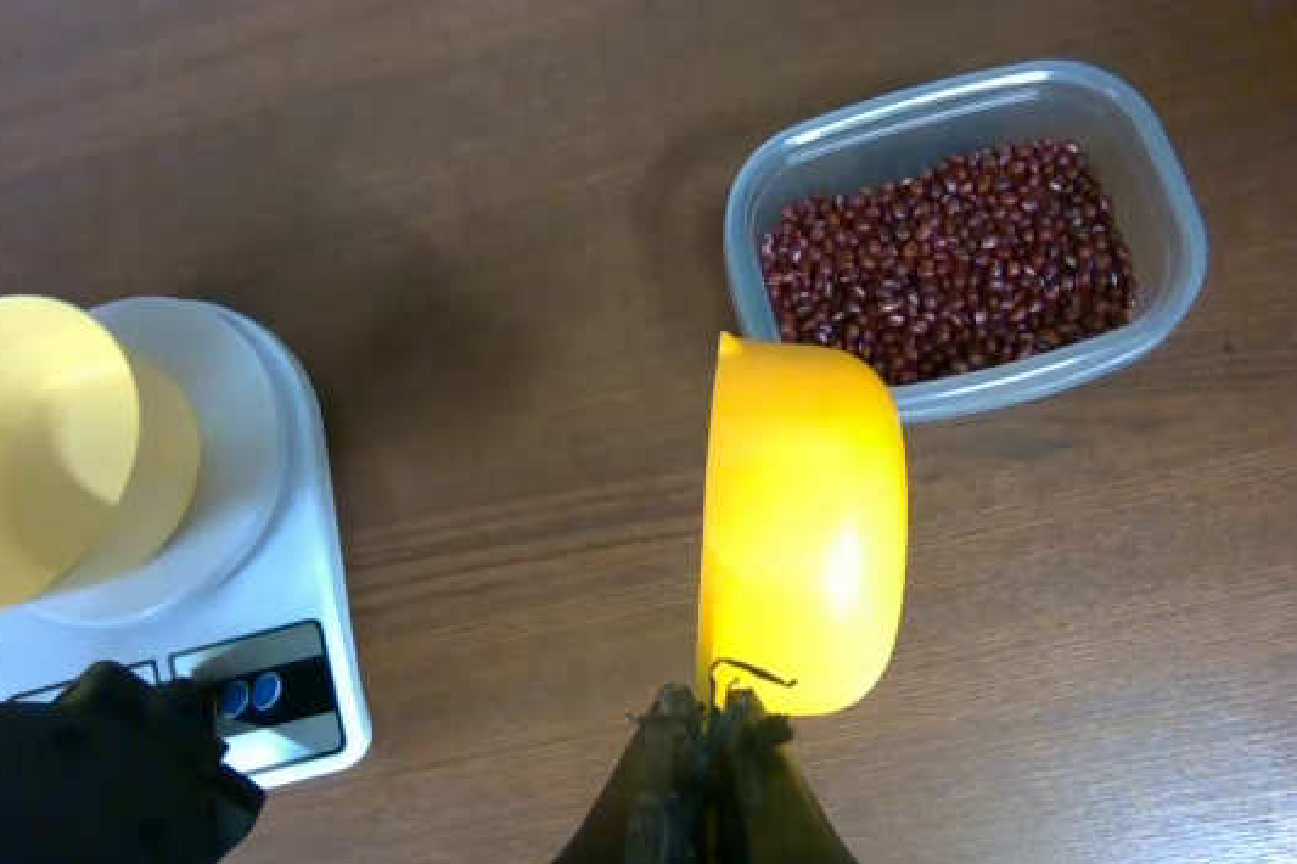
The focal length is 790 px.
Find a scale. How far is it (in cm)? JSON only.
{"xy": [227, 616], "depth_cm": 32.7}
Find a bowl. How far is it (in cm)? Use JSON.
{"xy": [1045, 98], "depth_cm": 29.3}
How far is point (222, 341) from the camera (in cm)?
33.9
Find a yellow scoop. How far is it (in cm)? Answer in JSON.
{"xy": [806, 458], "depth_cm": 10.0}
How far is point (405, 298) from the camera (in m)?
0.378
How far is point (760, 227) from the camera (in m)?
0.302
